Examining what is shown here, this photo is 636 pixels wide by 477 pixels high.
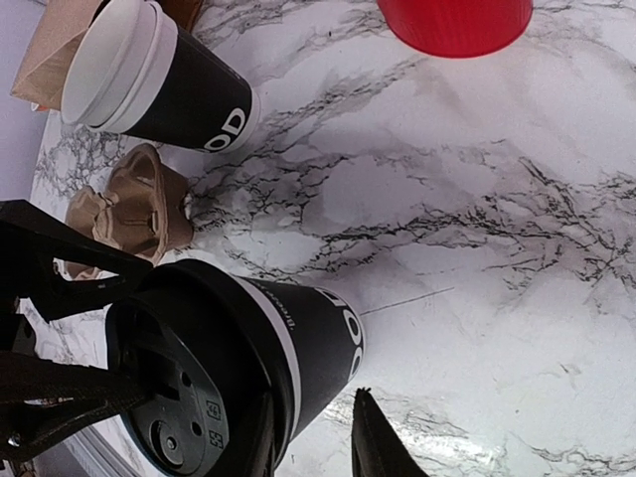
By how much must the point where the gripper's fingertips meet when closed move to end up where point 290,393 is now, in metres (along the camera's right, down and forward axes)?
(-0.007, -0.004, 0.003)

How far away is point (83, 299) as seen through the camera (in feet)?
0.473

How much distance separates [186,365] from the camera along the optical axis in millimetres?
89

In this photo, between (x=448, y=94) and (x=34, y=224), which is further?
(x=448, y=94)

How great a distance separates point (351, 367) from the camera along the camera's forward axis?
6.56 inches

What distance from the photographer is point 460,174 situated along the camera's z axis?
17.5 centimetres

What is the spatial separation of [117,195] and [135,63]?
175mm

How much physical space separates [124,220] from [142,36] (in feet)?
0.603

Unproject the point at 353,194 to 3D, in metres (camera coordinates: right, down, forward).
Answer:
(0.026, -0.025, 0.206)

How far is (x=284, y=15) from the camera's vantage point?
249mm

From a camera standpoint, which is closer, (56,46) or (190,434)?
(190,434)

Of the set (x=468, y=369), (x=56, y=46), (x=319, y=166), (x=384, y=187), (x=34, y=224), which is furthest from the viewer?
(x=56, y=46)

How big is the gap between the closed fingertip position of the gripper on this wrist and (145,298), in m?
0.062

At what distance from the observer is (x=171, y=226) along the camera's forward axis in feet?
0.787

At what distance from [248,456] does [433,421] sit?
146 mm

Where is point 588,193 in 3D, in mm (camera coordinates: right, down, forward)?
(147, -22, 138)

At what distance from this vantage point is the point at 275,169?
235 mm

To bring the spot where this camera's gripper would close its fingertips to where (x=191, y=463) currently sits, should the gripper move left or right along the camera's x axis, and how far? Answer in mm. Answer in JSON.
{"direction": "left", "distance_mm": 42}

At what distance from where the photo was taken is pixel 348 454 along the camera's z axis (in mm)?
189

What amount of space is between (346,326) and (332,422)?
0.262 ft

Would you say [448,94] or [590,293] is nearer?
[590,293]

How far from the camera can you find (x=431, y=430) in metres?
0.167

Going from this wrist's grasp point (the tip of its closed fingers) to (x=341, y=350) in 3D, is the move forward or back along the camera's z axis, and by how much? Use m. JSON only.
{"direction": "forward", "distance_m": 0.057}

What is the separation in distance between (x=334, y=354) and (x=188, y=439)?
70 mm

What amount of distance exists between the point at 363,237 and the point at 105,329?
0.145 metres

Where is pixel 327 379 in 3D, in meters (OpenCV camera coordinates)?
(0.007, 0.057, 0.129)

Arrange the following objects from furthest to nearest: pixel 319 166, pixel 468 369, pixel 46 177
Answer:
pixel 46 177
pixel 319 166
pixel 468 369
